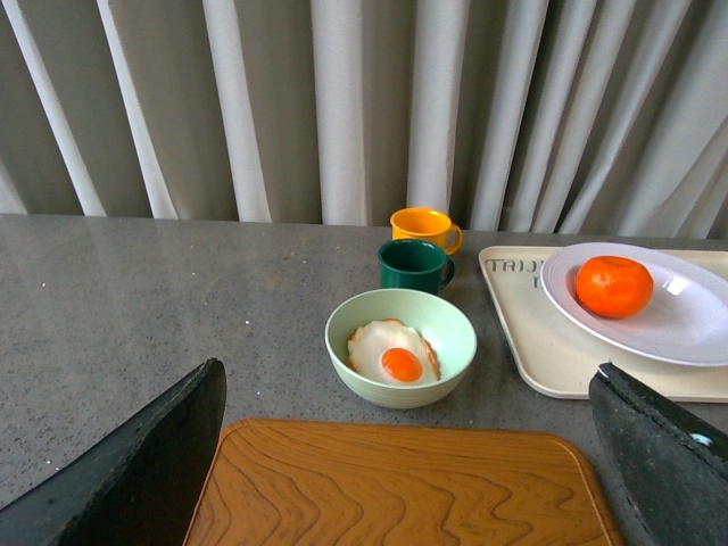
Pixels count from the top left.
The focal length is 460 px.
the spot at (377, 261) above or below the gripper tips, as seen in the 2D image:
above
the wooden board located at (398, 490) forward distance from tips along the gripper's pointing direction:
12 cm
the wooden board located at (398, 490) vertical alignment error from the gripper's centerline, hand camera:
22 cm down
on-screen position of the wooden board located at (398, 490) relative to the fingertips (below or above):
below
